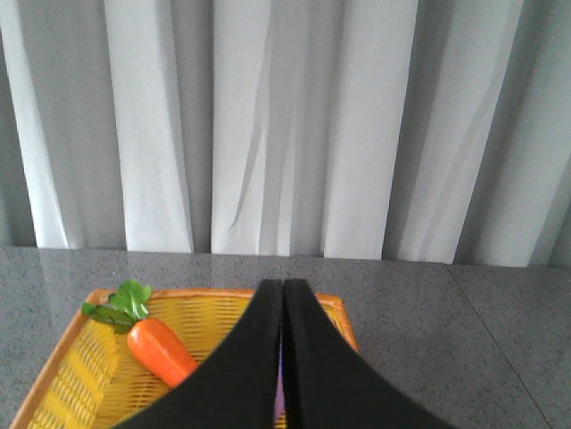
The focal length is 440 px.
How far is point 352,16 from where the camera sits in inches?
21.83

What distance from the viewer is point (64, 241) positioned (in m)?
0.686

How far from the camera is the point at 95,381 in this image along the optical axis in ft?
1.434

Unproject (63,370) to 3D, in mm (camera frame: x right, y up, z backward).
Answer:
(-199, -151, -403)

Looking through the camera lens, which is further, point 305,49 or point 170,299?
point 305,49

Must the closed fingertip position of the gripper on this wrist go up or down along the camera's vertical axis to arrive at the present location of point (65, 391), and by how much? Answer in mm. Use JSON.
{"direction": "down", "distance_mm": 135}

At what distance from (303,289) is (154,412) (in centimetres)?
5.0

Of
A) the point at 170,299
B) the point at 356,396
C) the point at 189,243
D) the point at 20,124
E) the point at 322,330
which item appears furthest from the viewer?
the point at 189,243

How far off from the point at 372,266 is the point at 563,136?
1.092ft

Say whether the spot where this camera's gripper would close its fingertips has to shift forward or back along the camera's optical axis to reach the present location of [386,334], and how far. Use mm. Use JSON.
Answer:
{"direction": "forward", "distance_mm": 452}

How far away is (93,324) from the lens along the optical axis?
0.461m

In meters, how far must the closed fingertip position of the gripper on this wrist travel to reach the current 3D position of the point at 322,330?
0.033

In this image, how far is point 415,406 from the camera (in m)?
0.061

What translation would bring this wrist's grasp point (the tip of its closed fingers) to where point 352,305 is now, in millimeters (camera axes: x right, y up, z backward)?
(95, -109, -499)

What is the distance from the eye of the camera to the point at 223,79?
1.917ft

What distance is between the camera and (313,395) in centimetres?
6.4

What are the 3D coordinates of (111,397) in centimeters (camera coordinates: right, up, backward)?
(-17.0, -19.2, -44.1)

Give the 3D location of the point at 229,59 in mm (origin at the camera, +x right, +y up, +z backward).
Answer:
(-69, 187, -571)

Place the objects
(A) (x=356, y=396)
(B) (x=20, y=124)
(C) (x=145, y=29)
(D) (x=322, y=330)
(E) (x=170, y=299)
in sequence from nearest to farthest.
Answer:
(A) (x=356, y=396) < (D) (x=322, y=330) < (E) (x=170, y=299) < (C) (x=145, y=29) < (B) (x=20, y=124)

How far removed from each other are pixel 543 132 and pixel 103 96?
62.3cm

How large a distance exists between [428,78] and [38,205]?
592 mm

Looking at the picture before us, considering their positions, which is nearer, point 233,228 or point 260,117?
point 260,117

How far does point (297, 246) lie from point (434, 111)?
0.292m

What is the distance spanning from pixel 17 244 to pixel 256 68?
0.474 metres

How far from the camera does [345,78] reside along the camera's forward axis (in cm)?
59.0

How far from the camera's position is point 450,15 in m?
0.565

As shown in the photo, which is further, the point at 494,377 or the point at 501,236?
the point at 501,236
